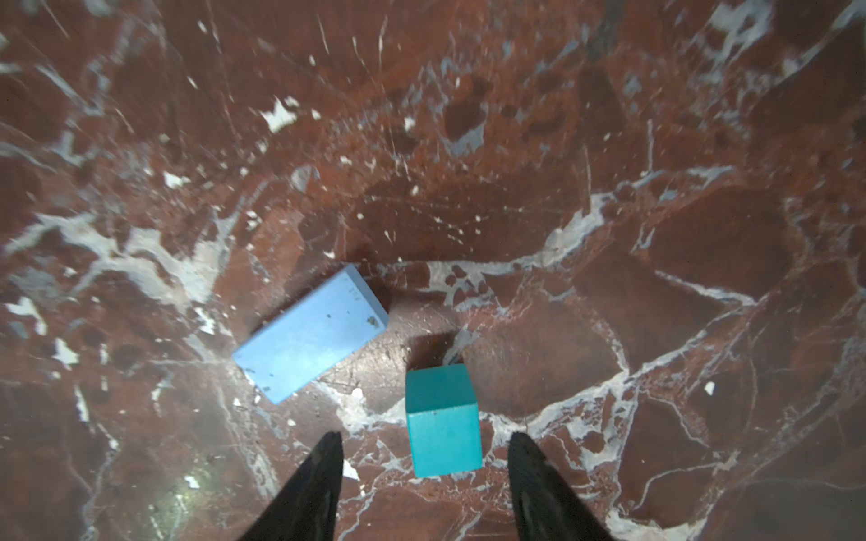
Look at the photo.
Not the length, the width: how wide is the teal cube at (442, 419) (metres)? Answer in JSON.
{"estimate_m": 0.029}
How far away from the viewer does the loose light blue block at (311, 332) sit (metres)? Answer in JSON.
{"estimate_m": 0.128}
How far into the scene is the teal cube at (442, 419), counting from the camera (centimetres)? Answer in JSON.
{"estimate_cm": 12.5}
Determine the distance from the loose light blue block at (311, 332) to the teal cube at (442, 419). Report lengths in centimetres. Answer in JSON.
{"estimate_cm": 6.4}
